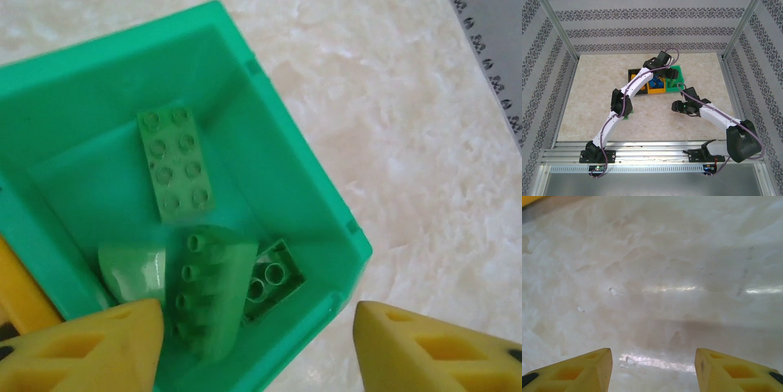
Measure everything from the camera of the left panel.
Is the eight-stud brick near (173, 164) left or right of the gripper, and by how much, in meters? 0.05 to the left
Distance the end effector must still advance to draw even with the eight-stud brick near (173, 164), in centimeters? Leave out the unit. 10
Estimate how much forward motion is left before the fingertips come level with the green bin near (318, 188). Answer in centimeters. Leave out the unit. 7
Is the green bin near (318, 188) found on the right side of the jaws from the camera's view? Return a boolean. True
